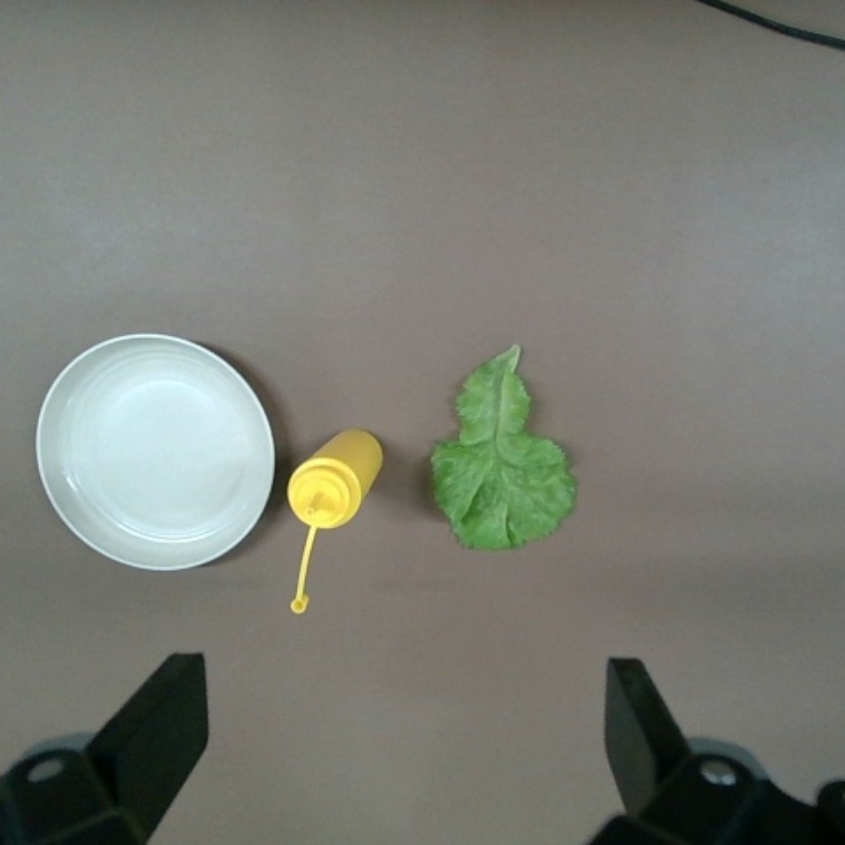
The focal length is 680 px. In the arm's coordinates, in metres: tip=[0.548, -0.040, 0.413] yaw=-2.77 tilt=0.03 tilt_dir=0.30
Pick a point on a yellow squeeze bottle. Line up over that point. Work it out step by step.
Yellow squeeze bottle: pixel (326, 492)
Spot straight below the gripper: (455, 441)
Offset right in the picture ≈ -0.078 m
Offset up in the picture ≈ -0.012 m
Picture right, in the arm's axes = (cos(yaw), sin(yaw)) = (cos(-2.77), sin(-2.77)) = (-0.932, -0.363)
Picture up, in the arm's axes = (-sin(yaw), cos(yaw)) = (0.363, -0.932)
Move = offset right * picture right + offset up * picture up = -0.078 * (-0.932, -0.363) + (-0.012) * (0.363, -0.932) = (0.068, 0.039) m
Goal = tip + move = (0.548, -0.040) + (0.068, 0.039) = (0.616, -0.001) m
Distance to move = sqrt(0.068^2 + 0.039^2) = 0.078 m
Lined up already (within 0.02 m)? 0.078 >= 0.02, so no
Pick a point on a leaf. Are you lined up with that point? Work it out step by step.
Leaf: pixel (502, 479)
Spot straight below the gripper: (455, 441)
Offset right in the picture ≈ 0.039 m
Offset up in the picture ≈ -0.031 m
Picture right, in the arm's axes = (cos(yaw), sin(yaw)) = (cos(-2.77), sin(-2.77)) = (-0.932, -0.363)
Picture up, in the arm's axes = (-sin(yaw), cos(yaw)) = (0.363, -0.932)
Move = offset right * picture right + offset up * picture up = 0.039 * (-0.932, -0.363) + (-0.031) * (0.363, -0.932) = (-0.048, 0.015) m
Goal = tip + move = (0.548, -0.040) + (-0.048, 0.015) = (0.500, -0.025) m
Distance to move = sqrt((-0.048)^2 + 0.015^2) = 0.050 m
Lined up (within 0.02 m)? 0.050 >= 0.02, so no
